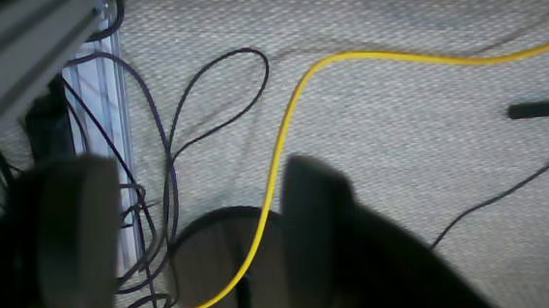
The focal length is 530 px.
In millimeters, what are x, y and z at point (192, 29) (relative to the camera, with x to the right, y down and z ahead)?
(-96, -141, 621)

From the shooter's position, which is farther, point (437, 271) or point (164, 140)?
point (164, 140)

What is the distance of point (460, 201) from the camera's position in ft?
2.51

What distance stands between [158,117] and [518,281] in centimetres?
59.4

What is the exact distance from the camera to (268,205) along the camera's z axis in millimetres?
713

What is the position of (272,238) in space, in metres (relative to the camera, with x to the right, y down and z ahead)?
(-0.005, 0.117, 0.724)

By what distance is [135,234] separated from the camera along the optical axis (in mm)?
701

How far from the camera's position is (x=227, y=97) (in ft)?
2.17

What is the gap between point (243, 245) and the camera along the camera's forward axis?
727mm

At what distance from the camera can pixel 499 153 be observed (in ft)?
2.42

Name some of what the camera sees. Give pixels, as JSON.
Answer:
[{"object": "yellow cable", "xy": [447, 60]}]

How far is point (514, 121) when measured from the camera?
71.9cm

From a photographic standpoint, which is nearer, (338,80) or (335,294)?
(335,294)

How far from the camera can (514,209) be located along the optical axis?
0.78 metres

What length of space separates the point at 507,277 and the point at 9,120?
76.8 cm

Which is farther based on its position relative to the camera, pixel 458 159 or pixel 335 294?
pixel 458 159

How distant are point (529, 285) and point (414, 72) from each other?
0.41 m

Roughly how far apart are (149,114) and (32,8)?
12.67 inches
